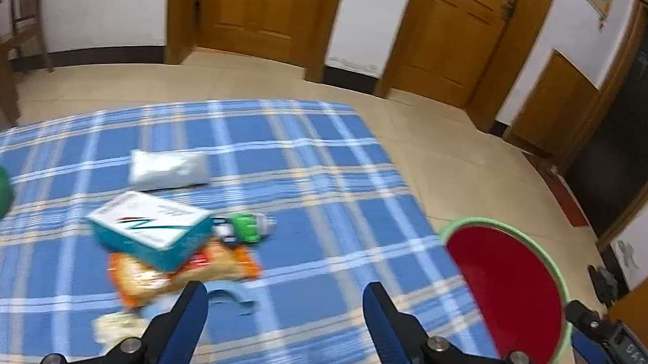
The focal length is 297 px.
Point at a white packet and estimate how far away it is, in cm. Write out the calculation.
Pixel: (167, 168)
Edge pixels: (168, 189), (169, 151)
Size in the image = sqrt((169 - 168)**2 + (189 - 151)**2) = 38 px
Real size ~ 3.3 cm
Depth = focal length * real size / size in the image = 297 * 3.3 / 38 = 25.8 cm
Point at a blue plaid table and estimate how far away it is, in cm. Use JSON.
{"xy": [317, 190], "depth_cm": 28.2}
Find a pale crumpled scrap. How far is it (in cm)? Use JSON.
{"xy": [115, 325], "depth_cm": 13.1}
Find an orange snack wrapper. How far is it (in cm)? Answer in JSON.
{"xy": [180, 275], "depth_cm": 18.2}
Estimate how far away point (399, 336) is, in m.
0.079
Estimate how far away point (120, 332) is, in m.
0.129
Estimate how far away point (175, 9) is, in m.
1.342
